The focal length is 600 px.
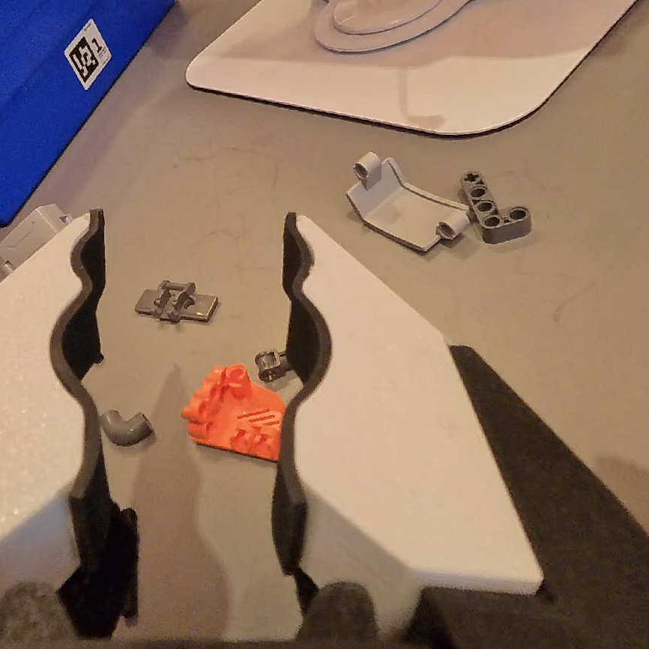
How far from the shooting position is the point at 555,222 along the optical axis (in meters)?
0.22

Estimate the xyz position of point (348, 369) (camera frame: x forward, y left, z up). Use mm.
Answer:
(91, -2, -6)

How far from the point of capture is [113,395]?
0.23 metres

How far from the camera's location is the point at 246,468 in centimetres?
19.5

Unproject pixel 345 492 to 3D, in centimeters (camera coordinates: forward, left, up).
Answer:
(7.4, -0.1, -1.9)

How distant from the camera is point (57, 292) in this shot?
95mm

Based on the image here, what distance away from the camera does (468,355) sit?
9.8 cm

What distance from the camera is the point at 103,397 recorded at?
22.7 centimetres

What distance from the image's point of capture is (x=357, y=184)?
241 millimetres

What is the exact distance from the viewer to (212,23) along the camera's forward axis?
0.42m

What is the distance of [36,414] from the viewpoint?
74 millimetres

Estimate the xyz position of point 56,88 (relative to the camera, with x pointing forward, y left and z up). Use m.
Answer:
(0.347, 0.172, 0.151)
